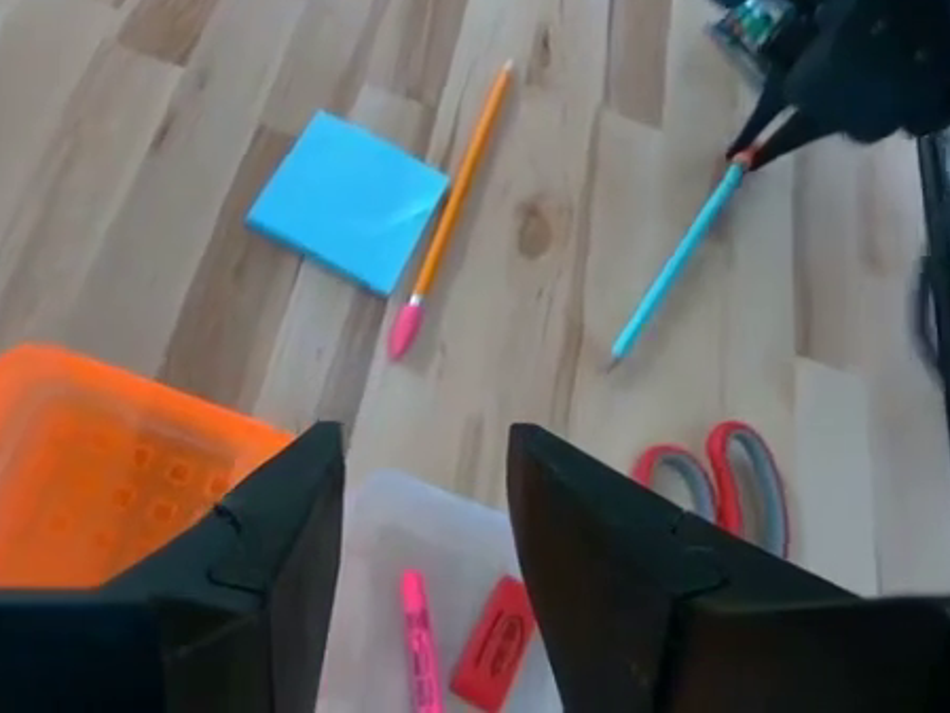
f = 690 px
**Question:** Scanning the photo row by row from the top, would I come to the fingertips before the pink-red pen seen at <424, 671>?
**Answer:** yes

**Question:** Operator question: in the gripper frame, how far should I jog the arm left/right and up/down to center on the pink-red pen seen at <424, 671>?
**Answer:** 1 cm to the right, 16 cm down

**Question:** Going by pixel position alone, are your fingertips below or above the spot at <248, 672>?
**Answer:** above

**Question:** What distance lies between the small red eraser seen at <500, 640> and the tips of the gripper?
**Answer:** 20 cm

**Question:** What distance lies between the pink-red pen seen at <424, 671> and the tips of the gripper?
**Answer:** 19 cm

